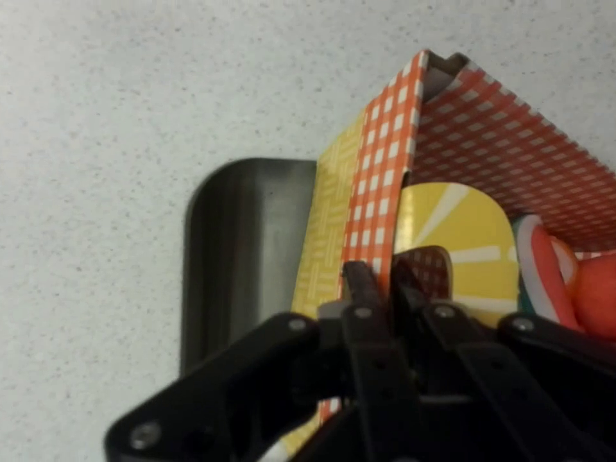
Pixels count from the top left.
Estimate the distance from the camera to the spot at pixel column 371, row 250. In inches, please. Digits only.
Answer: 6.6
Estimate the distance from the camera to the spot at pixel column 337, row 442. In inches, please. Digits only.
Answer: 3.4
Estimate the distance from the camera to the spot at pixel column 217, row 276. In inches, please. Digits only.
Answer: 11.4
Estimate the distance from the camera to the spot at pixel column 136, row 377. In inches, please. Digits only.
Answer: 11.6
